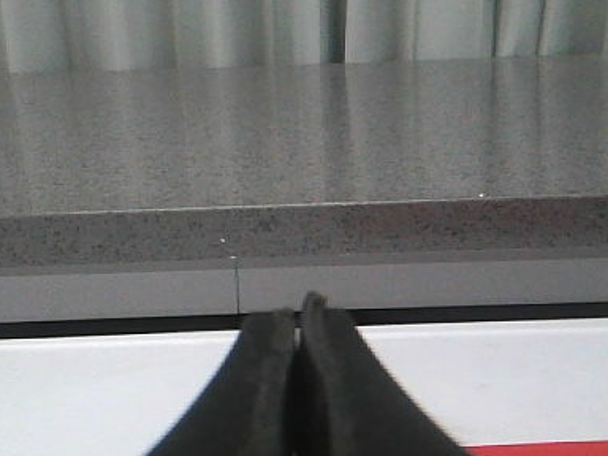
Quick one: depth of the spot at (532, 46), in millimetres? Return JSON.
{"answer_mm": 1054}

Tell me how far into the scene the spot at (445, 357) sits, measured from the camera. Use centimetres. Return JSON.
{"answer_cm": 54.0}

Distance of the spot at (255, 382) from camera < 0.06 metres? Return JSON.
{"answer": false}

